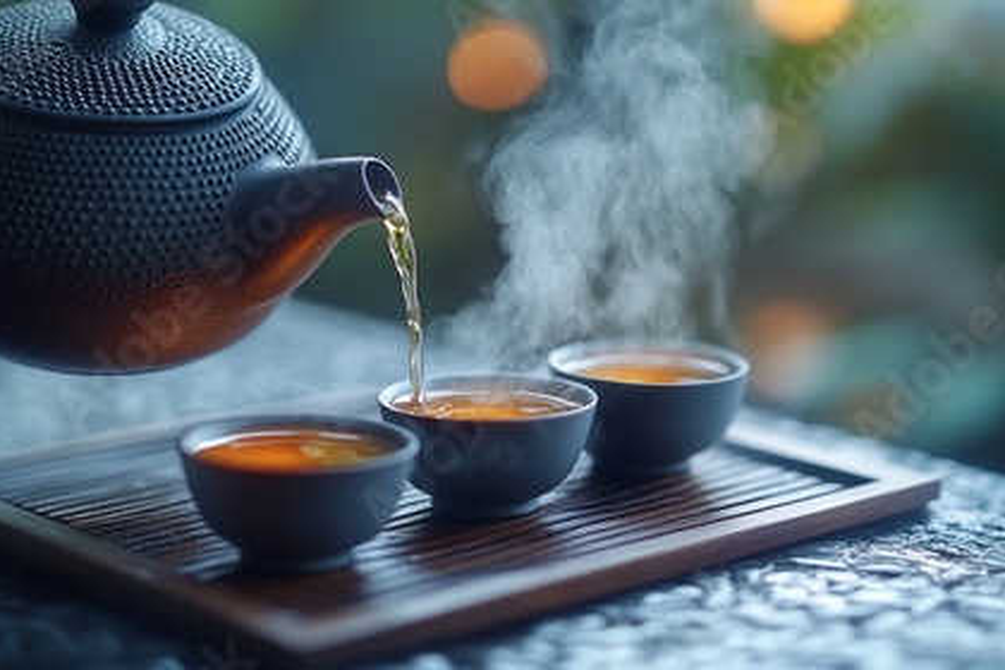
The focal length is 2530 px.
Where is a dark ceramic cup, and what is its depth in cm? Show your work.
Pixel: (297, 496)
Edge pixels: (192, 494), (400, 491)
Span in the image = sqrt((400 - 192)**2 + (494 - 491)**2) = 208 px
Physical span ~ 5.8 cm
Distance from the camera = focal length * physical span / span in the image = 2530 * 5.8 / 208 = 70.5 cm
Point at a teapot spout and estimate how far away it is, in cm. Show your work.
Pixel: (297, 218)
Edge pixels: (226, 271), (381, 161)
Span in the image = sqrt((381 - 226)**2 + (271 - 161)**2) = 190 px
Physical span ~ 5.8 cm
Distance from the camera = focal length * physical span / span in the image = 2530 * 5.8 / 190 = 77.2 cm
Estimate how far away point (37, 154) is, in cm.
75.5
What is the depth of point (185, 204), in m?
0.759
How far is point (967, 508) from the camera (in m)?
0.830
